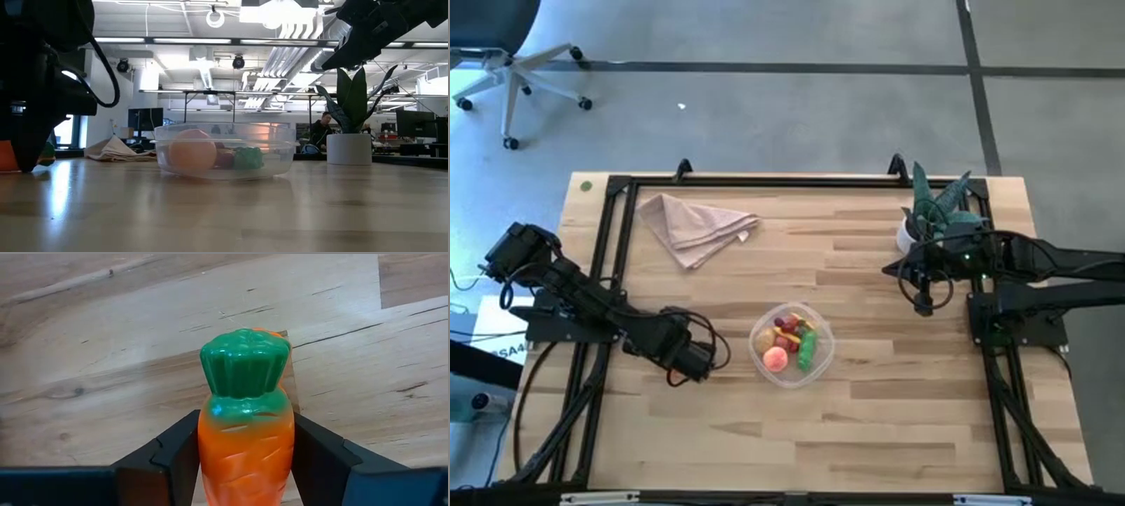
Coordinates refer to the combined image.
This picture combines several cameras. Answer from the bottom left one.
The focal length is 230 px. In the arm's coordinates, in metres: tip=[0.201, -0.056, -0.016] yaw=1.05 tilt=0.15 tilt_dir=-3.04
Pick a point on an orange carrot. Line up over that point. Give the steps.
Orange carrot: pixel (245, 443)
Where the gripper would land: (246, 421)
Gap right in the image ≈ -0.001 m
Gap up in the image ≈ 0.005 m (measured in the arm's xy plane; from this camera angle, the point appears below the landing spot)
Image right, in the arm's axes = (cos(yaw), sin(yaw)) = (cos(1.05), sin(1.05)) = (0.498, 0.867)
Image up, in the arm's axes = (-sin(yaw), cos(yaw)) = (-0.867, 0.498)
Move = gap right × image right + gap up × image up = -0.001 × (0.498, 0.867) + 0.005 × (-0.867, 0.498) = (-0.005, 0.002) m
Target = tip + move = (0.201, -0.056) + (-0.005, 0.002) = (0.196, -0.054) m
Length of the move = √((-0.005)² + 0.002²) = 0.005 m
Lined up before the move (within 0.02 m)? 0.005 < 0.02, so yes
